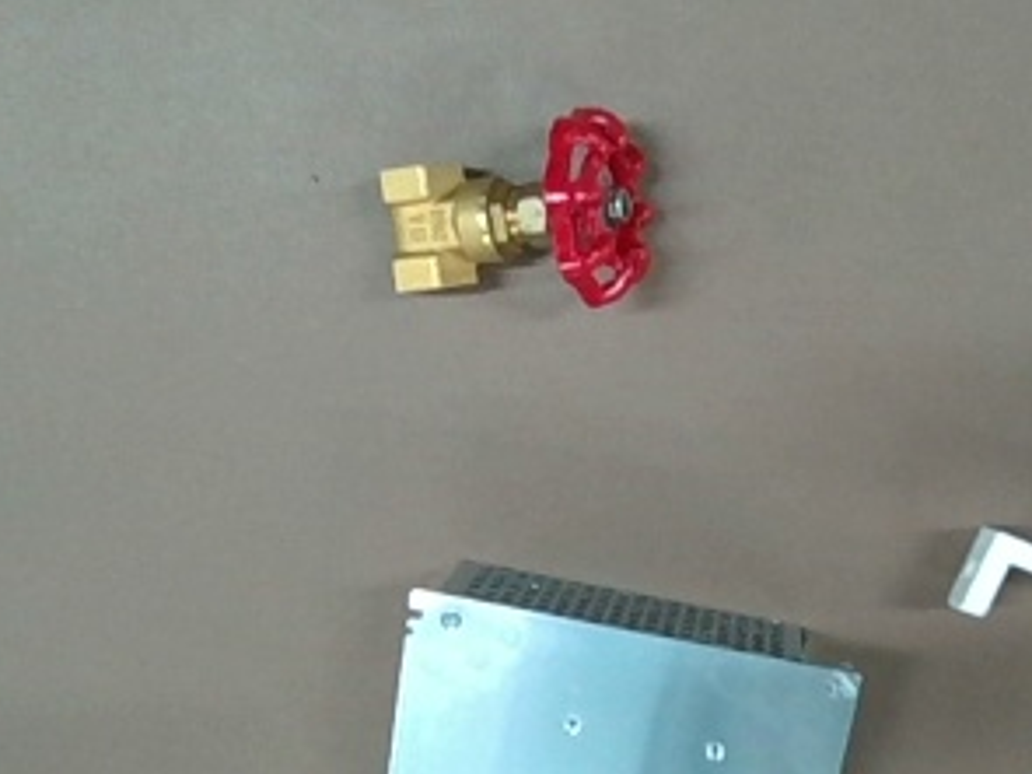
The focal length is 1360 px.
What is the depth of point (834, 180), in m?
0.385
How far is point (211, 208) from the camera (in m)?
0.398
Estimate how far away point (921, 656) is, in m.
0.419
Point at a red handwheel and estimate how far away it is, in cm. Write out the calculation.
Location: (596, 211)
Edges: (586, 109), (610, 303)
Span in pixels = √((610 - 586)² + (303 - 109)²) = 195 px
Real span ≈ 5.1 cm
Distance from the camera = focal length · real span / span in pixels = 1360 · 5.1 / 195 = 35.6 cm
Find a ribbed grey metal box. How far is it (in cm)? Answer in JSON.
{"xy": [613, 761], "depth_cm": 39.3}
